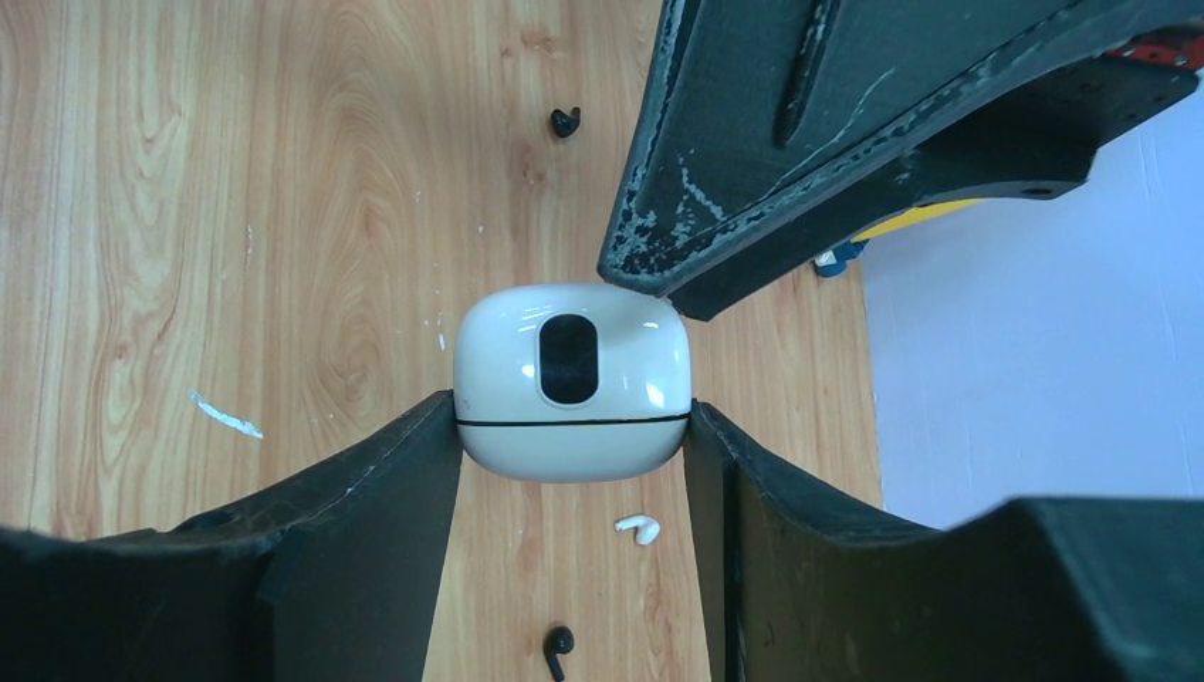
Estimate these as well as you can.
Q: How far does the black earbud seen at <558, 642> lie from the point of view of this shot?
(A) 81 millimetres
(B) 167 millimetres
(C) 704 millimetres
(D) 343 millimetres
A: (D) 343 millimetres
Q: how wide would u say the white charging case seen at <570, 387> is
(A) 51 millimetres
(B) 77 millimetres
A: (A) 51 millimetres
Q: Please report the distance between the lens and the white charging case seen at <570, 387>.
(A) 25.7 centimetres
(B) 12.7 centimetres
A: (B) 12.7 centimetres
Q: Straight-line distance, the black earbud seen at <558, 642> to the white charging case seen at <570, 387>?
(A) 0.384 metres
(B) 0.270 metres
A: (B) 0.270 metres
